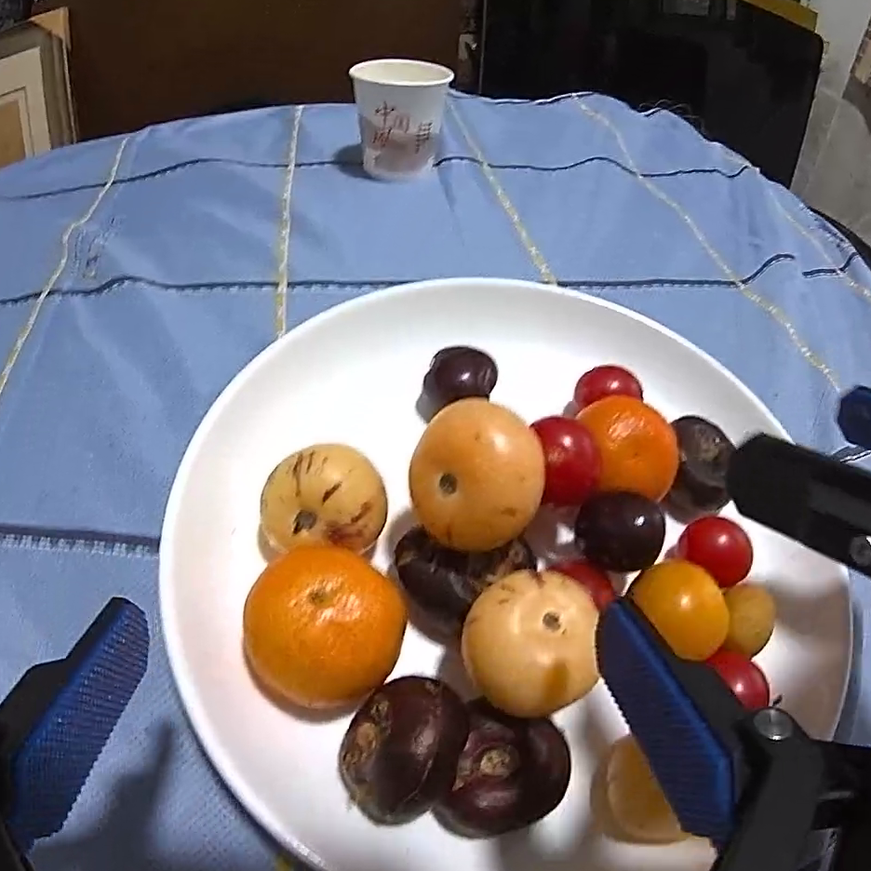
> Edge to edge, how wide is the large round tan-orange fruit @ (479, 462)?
4 centimeters
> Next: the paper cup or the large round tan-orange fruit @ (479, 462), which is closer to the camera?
That would be the large round tan-orange fruit.
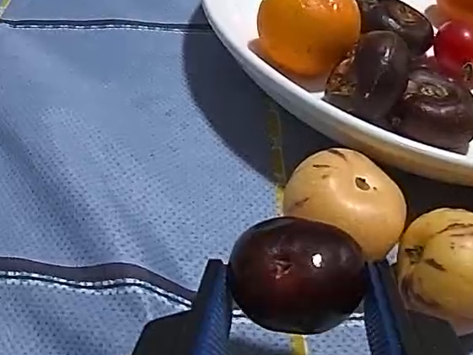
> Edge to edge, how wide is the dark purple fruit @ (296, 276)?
3 centimeters
